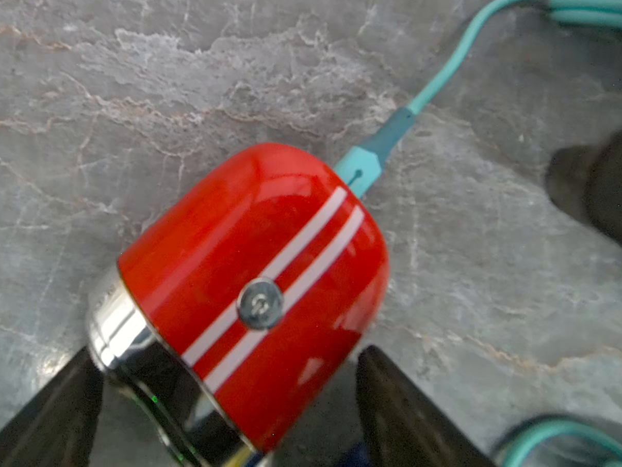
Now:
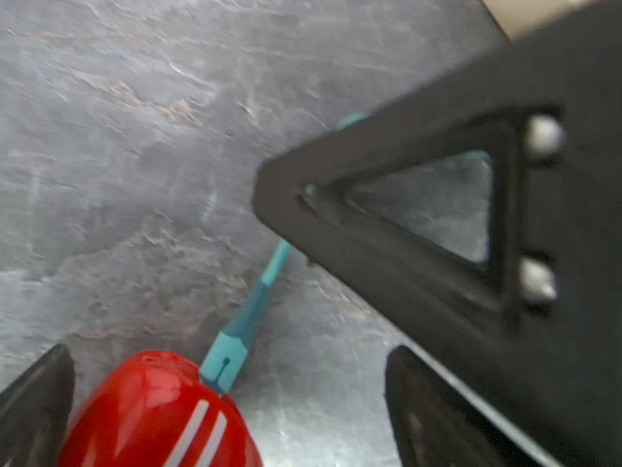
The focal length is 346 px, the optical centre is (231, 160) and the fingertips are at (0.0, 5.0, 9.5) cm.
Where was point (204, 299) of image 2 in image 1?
[351, 111]
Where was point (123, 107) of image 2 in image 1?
out of view
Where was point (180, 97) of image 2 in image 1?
out of view
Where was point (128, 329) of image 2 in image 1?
[273, 120]
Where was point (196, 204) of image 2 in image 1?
[354, 15]
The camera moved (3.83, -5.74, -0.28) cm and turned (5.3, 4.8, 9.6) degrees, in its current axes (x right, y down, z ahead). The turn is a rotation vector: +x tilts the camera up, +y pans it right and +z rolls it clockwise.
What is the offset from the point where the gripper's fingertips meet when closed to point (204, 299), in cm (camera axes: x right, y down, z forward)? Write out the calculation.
Same point in image 1: (351, 111)
Lens distortion: small
Corrected for the turn = (351, 111) rotated by (-5.3, -4.8, -9.6) degrees = (312, 128)
Shift in y = 128 − 299 = -171 px
Pixels from centre = 128 − 160 = -32 px
Depth = (focal length × move down − pixels from centre × move ahead) / shift = (346 × (-5.74) − (-32) × (-0.28)) / (-171) = (-1986.04 − 8.96) / (-171) = -1995 / (-171) = 11.7 cm
Right of the camera ≈ -0.9 cm
Down from the camera ≈ 4.4 cm
Offset = (right, down, depth) − fingertips = (-0.9, 4.4, 11.7) − (0.0, 5.0, 9.5) = (-0.9, -0.6, 2.2) cm
Would closing now pinch that exact spot? no
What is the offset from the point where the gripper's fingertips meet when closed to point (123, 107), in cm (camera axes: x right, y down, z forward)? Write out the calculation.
Same point in image 1: out of view, so can't triangulate
Estimated depth ≈ 13.4 cm
Right of the camera ≈ -4.2 cm
Down from the camera ≈ -1.9 cm
Offset = (right, down, depth) − fingertips = (-4.2, -1.9, 13.4) − (0.0, 5.0, 9.5) = (-4.2, -6.9, 3.9) cm
Would closing now pinch that exact spot? no
